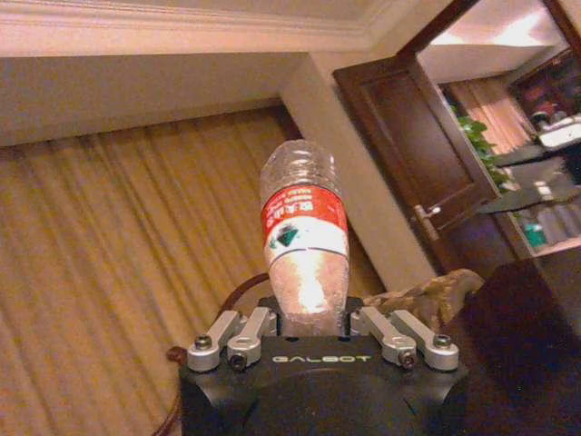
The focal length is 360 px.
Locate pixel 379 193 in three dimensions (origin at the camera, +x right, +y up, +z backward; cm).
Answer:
(57.8, 19.1, -238.4)

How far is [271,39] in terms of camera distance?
225.1 centimetres

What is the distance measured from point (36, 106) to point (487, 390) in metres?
2.12

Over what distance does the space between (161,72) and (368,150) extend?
4.352ft

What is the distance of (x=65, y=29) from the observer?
154.2cm

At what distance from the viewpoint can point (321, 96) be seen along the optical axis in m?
2.45

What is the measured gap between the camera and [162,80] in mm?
2005

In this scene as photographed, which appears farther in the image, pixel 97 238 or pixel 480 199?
pixel 480 199

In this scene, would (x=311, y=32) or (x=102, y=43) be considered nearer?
(x=102, y=43)

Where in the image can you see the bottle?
[303,227]

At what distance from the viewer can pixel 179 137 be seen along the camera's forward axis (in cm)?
259.7

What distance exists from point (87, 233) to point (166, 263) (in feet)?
1.53

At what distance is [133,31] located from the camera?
5.652 feet

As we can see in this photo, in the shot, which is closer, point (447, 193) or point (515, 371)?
point (515, 371)

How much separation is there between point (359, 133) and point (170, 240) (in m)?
1.41

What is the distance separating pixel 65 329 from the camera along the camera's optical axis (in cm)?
180.3

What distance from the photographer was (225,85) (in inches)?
94.81

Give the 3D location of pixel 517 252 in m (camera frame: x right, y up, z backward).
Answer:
(1.587, -0.221, -2.496)
